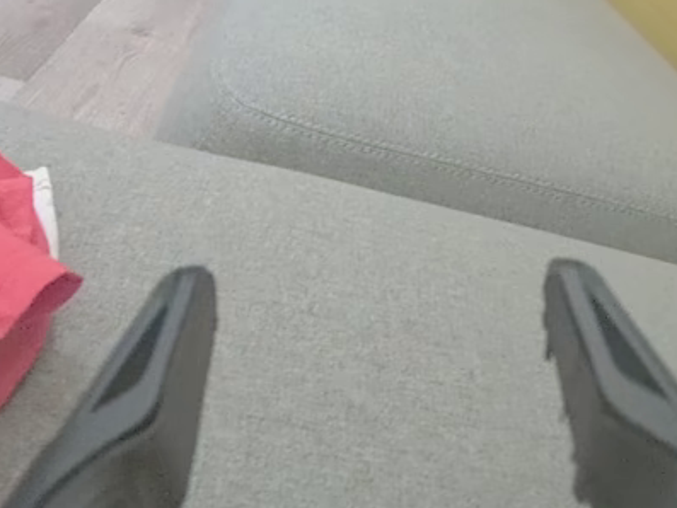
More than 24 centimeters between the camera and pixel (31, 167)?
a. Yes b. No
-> a. Yes
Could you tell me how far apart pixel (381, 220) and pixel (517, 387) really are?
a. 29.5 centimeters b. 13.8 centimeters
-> b. 13.8 centimeters
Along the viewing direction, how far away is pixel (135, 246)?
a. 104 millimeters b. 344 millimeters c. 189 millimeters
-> b. 344 millimeters
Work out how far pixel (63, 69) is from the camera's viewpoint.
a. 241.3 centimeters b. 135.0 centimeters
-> b. 135.0 centimeters
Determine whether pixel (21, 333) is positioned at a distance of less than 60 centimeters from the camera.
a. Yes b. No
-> a. Yes
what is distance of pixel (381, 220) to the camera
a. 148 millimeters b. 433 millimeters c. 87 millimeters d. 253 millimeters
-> b. 433 millimeters
